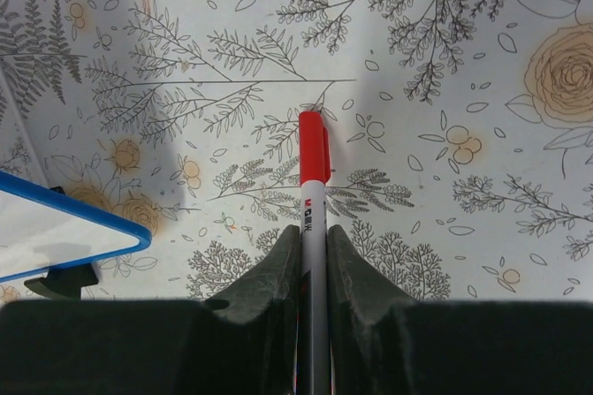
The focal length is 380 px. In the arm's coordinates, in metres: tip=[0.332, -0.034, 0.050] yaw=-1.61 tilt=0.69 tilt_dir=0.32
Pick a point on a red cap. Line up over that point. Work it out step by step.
Red cap: pixel (314, 134)
Going straight down, the gripper lands at: (341, 201)
Gap right in the picture: about -0.010 m
Gap up in the picture: about 0.035 m
Picture right, in the arm's axes = (cos(yaw), sin(yaw)) = (cos(-1.61), sin(-1.61)) = (-0.039, -0.999)
Picture up, in the arm's axes = (-sin(yaw), cos(yaw)) = (0.999, -0.039)
Move = gap right * picture right + gap up * picture up = -0.010 * (-0.039, -0.999) + 0.035 * (0.999, -0.039) = (0.035, 0.009) m
Target = tip + move = (0.332, -0.034) + (0.035, 0.009) = (0.367, -0.025) m
Length of the move = sqrt(0.035^2 + 0.009^2) = 0.036 m
Lined up before the move (within 0.02 m)? 0.036 >= 0.02, so no
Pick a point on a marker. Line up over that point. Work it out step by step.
Marker: pixel (314, 351)
Going straight down, the gripper lands at: (341, 201)
Gap right in the picture: about 0.015 m, after correcting for the viewing angle (in raw pixels, the point is left of the landing spot)
Gap up in the picture: about -0.012 m
Picture right, in the arm's axes = (cos(yaw), sin(yaw)) = (cos(-1.61), sin(-1.61)) = (-0.039, -0.999)
Picture up, in the arm's axes = (-sin(yaw), cos(yaw)) = (0.999, -0.039)
Move = gap right * picture right + gap up * picture up = 0.015 * (-0.039, -0.999) + (-0.012) * (0.999, -0.039) = (-0.013, -0.015) m
Target = tip + move = (0.332, -0.034) + (-0.013, -0.015) = (0.319, -0.049) m
Length of the move = sqrt((-0.013)^2 + (-0.015)^2) = 0.01985 m
Lined up before the move (within 0.02 m)? 0.01985 < 0.02, so yes
